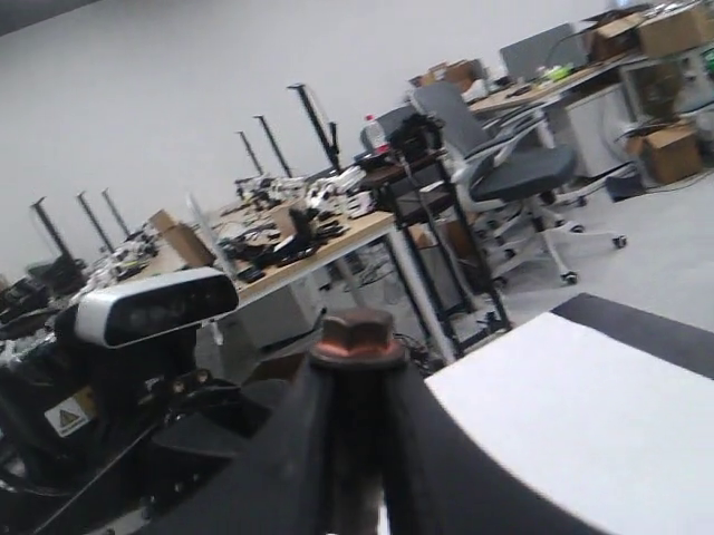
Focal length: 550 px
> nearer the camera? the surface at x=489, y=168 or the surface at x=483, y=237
The surface at x=489, y=168 is nearer the lens.
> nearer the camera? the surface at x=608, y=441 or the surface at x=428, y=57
The surface at x=608, y=441 is nearer the lens.
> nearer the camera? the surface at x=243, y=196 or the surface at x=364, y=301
The surface at x=364, y=301 is nearer the lens.
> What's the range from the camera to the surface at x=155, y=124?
13.1 ft from the camera.
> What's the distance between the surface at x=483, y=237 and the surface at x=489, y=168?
Around 1.9 ft.
